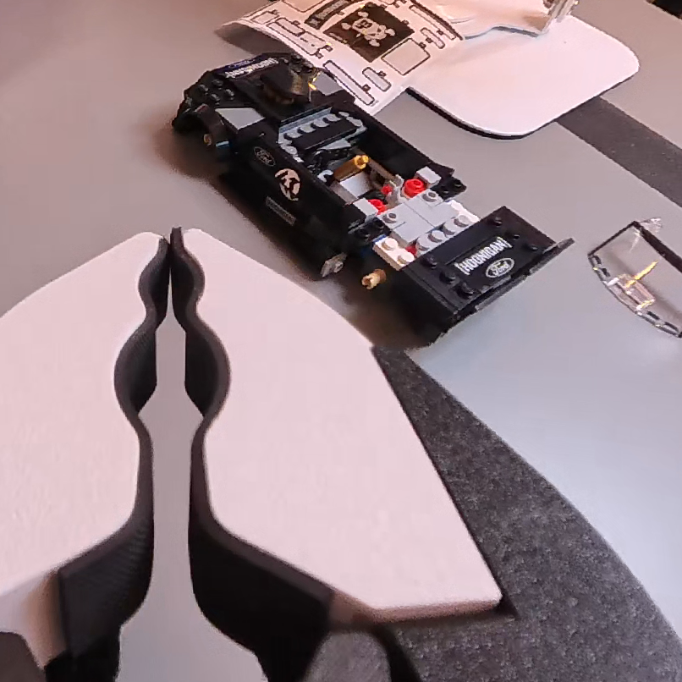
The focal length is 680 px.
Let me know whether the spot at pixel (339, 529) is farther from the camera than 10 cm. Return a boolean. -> False
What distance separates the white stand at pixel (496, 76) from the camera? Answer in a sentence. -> I'd estimate 39.9 cm.
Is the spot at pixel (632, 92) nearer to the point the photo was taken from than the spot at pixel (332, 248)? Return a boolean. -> False
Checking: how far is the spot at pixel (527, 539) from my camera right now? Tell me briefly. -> Close to 7.9 cm.
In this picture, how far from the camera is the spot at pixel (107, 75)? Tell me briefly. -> 31.2 cm from the camera.
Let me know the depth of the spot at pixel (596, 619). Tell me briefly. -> About 7.3 cm from the camera.
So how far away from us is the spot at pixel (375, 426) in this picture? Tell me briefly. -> 8.8 cm or so.
